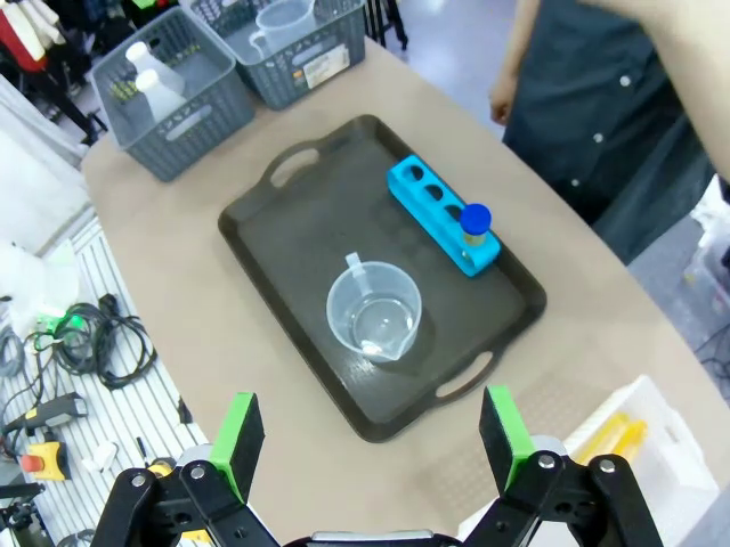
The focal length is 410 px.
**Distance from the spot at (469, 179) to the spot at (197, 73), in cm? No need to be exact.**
57cm

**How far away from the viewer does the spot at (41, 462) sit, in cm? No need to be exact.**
58cm

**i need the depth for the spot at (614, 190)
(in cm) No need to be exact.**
55cm

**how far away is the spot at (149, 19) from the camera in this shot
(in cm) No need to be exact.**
130cm

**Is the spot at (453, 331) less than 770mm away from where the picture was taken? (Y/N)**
Y

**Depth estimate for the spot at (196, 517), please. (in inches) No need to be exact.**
4in

